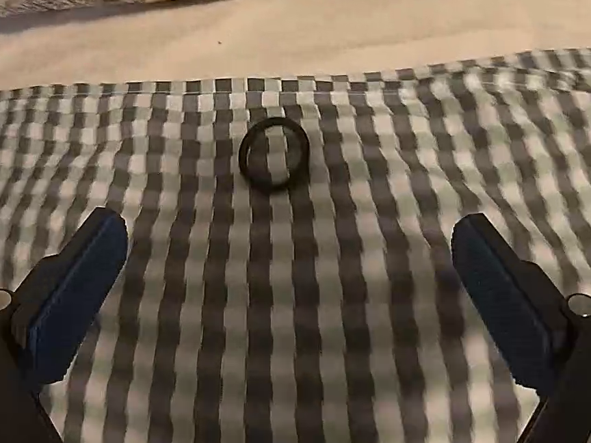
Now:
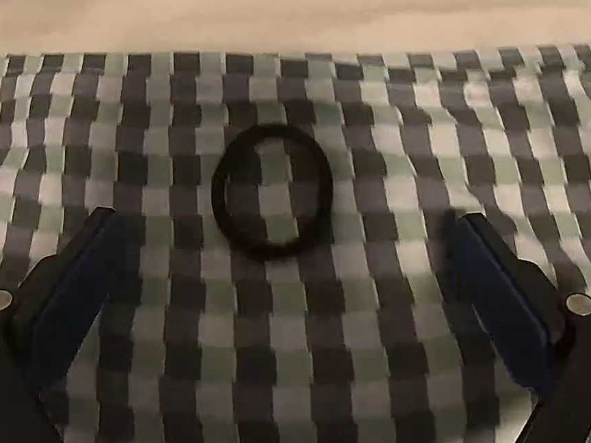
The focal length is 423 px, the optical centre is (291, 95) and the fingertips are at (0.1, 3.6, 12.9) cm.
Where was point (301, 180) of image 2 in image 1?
[292, 150]
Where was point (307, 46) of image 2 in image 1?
[299, 72]
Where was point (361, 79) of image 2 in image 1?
[331, 90]
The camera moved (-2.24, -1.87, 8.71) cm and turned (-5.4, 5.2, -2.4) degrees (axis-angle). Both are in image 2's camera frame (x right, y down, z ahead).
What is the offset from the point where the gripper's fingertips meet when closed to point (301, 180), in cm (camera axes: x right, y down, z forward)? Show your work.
Same point in image 1: (292, 150)
Lens distortion: small
Corrected for the turn = (292, 150) rotated by (5.4, -5.2, 2.4) degrees = (252, 109)
Parallax in y = 109 − 180 = -71 px
Pixels from centre = 109 − 95 = 14 px
Depth = (focal length × move down − pixels from centre × move ahead) ÷ parallax = (423 × (-1.87) − 14 × 8.71) ÷ (-71) = (-791.01 − 121.94) ÷ (-71) = -912.95 ÷ (-71) = 12.9 cm
Right of the camera = (x − centre x) × depth ÷ focal length = (301 − 291) × 12.9 ÷ 423 = 0.3 cm
Down from the camera = (y − centre y) × depth ÷ focal length = (180 − 95) × 12.9 ÷ 423 = 2.6 cm
From the fingertips = (right, down, depth) − fingertips = (0.3, 2.6, 12.9) − (0.1, 3.6, 12.9) = (0.2, -1.0, 0.0) cm
Is that point where the fingertips would close? yes
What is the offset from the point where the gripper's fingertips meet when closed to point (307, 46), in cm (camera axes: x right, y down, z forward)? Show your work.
Same point in image 1: (299, 72)
Lens distortion: small
Corrected for the turn = (299, 72) rotated by (5.4, -5.2, 2.4) degrees = (262, 31)
Parallax in x = 262 − 307 = -45 px
Pixels from centre = 262 − 291 = -29 px
Depth = (focal length × move right − pixels from centre × move ahead) ÷ parallax = (423 × (-2.24) − (-29) × 8.71) ÷ (-45) = (-947.52 − (-252.59)) ÷ (-45) = -694.93 ÷ (-45) = 15.4 cm
Right of the camera = (x − centre x) × depth ÷ focal length = (307 − 291) × 15.4 ÷ 423 = 0.6 cm
Down from the camera = (y − centre y) × depth ÷ focal length = (46 − 95) × 15.4 ÷ 423 = -1.8 cm
From the fingertips = (right, down, depth) − fingertips = (0.6, -1.8, 15.4) − (0.1, 3.6, 12.9) = (0.5, -5.4, 2.5) cm
Is that point where the fingertips would close? no
